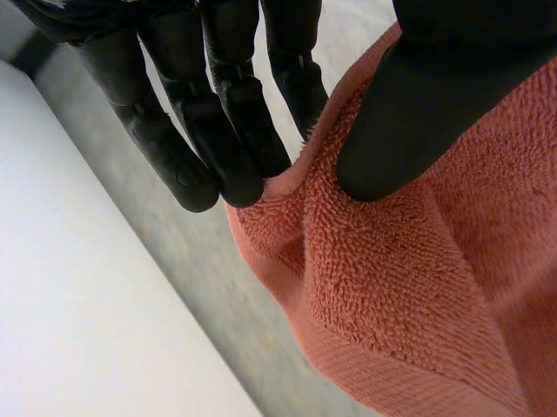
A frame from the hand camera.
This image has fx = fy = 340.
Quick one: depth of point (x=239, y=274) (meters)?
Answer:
I'd estimate 0.889 m.
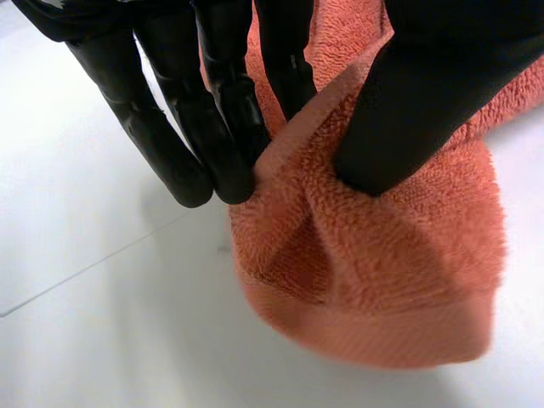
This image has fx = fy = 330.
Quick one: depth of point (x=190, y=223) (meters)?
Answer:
I'd estimate 0.165 m.
